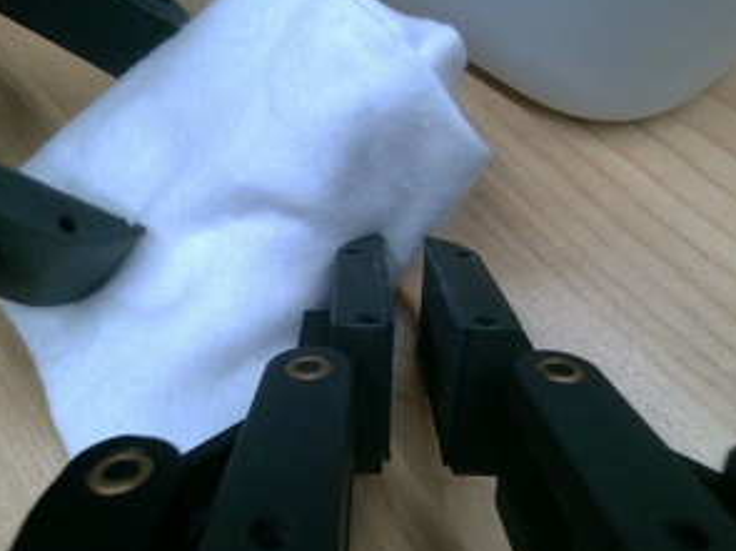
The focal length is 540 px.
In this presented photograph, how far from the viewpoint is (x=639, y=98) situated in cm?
11.9

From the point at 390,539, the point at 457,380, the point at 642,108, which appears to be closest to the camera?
the point at 457,380

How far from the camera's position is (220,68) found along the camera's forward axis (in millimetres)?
89

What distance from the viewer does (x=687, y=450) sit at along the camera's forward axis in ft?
0.334

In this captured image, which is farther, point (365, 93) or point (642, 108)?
point (642, 108)

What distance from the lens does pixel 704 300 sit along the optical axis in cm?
11.3

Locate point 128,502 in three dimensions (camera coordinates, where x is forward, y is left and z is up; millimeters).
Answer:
(53, 23, -22)

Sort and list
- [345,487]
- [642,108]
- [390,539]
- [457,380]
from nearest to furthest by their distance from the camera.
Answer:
[345,487] → [457,380] → [390,539] → [642,108]

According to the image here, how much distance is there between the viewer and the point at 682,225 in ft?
0.395

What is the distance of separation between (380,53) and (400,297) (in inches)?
1.70

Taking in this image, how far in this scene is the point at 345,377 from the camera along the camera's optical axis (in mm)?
67

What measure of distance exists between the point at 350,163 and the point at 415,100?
0.014 meters

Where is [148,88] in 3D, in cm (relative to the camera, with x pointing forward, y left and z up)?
(10.7, 4.4, 3.8)

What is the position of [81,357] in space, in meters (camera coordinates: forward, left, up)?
(0.092, 0.049, -0.014)

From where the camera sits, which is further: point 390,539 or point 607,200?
point 607,200

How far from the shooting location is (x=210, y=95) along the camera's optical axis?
89mm

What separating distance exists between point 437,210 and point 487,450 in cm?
4.2

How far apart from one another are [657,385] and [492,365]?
0.052 metres

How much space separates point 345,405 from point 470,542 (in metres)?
0.053

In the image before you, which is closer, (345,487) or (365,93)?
(345,487)

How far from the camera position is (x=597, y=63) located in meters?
0.112

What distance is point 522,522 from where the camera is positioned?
0.228 feet

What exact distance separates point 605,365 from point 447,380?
0.155 ft
